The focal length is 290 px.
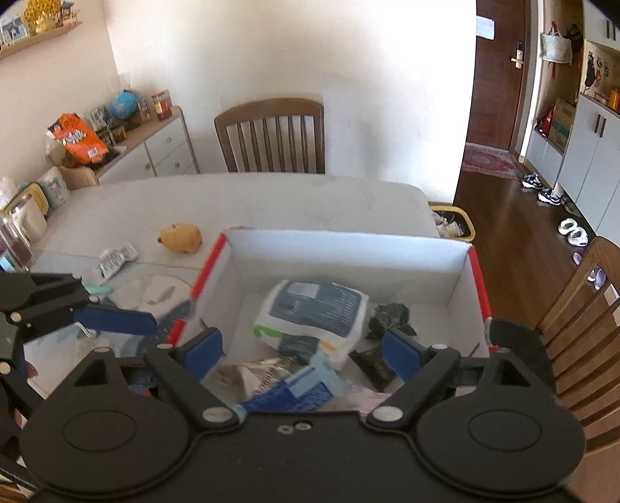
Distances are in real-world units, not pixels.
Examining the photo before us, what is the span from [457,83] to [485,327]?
107.0cm

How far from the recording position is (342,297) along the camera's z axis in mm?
301

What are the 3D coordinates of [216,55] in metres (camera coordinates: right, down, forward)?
(-0.364, -0.876, 0.937)

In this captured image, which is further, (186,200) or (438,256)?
(186,200)

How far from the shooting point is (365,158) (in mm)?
1179

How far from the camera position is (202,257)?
449mm

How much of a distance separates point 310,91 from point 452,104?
1.880ft

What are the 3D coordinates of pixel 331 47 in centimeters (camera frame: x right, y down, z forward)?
(10.6, -81.7, 85.8)

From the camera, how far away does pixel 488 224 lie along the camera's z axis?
1540 millimetres

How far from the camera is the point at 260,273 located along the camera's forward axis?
347 millimetres

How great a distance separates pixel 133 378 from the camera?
75 mm

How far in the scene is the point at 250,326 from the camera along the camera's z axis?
34.7cm

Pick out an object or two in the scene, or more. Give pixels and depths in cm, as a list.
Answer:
- red-and-white cardboard box (349, 252): 30.5 cm
- white sachet (116, 257): 45.5 cm
- blue snack bar (295, 395): 23.7 cm
- dark crumpled scrap (391, 319): 30.3 cm
- yellow toy (182, 238): 43.4 cm

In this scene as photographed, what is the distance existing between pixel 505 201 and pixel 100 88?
102.39 inches

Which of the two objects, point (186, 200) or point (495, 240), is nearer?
point (186, 200)

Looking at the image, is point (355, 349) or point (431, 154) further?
point (431, 154)

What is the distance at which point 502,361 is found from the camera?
0.07 m

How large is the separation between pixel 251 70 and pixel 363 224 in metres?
0.94
